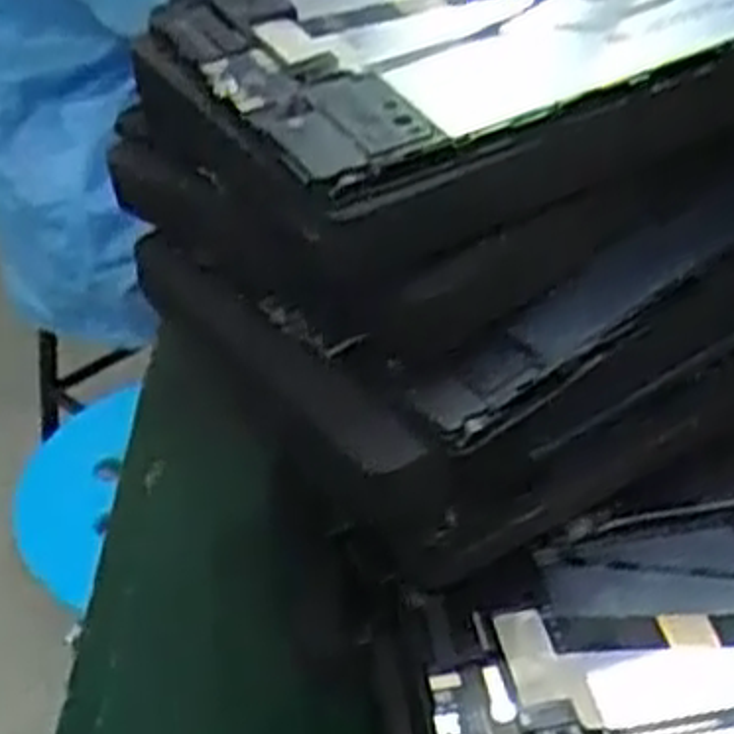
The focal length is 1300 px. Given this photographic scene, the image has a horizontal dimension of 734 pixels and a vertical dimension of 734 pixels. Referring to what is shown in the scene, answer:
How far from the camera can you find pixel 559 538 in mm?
409

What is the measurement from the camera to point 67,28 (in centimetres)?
113.6

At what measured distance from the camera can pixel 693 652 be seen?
0.38 metres

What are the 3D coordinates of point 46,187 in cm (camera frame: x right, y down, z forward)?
(-29.5, -16.3, 122.7)

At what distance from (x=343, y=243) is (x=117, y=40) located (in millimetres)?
830

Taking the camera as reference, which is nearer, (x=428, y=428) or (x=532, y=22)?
(x=428, y=428)

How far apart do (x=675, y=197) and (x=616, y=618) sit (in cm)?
13.0

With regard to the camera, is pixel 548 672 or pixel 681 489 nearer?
pixel 548 672

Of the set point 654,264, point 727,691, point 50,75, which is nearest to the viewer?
point 727,691

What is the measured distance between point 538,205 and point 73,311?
108.0cm

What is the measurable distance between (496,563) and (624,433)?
0.191 feet

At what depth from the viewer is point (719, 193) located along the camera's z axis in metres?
0.41

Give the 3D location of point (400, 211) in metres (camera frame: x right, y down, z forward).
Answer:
(0.010, -0.043, 0.368)

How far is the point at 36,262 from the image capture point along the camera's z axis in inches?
51.15

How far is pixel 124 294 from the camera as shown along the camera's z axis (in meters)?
1.34

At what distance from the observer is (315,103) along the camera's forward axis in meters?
0.40

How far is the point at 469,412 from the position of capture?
1.202ft

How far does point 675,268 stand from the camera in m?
0.40

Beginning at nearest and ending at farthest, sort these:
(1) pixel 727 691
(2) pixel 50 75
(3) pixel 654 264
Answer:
1. (1) pixel 727 691
2. (3) pixel 654 264
3. (2) pixel 50 75

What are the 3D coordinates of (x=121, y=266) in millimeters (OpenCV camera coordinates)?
(-239, -96, 1287)

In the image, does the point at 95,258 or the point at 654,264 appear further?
the point at 95,258

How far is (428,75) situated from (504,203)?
0.07 meters

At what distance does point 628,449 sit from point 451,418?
0.08 meters
